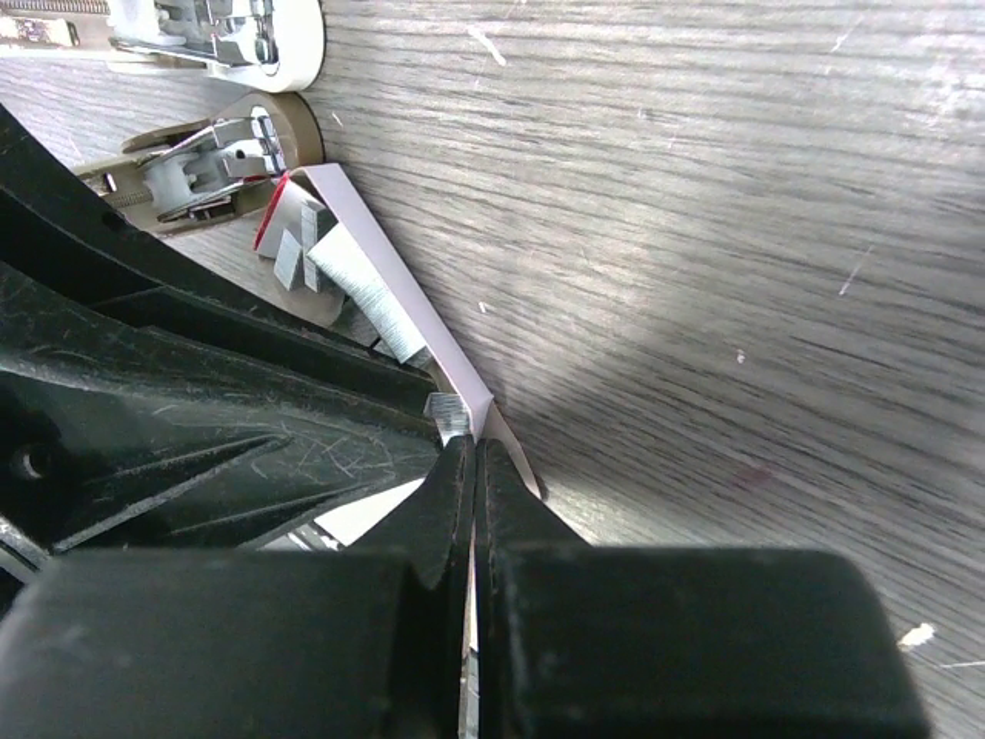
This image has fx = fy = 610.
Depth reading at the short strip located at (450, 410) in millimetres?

around 144 mm

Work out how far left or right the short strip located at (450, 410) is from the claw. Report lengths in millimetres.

6 mm left

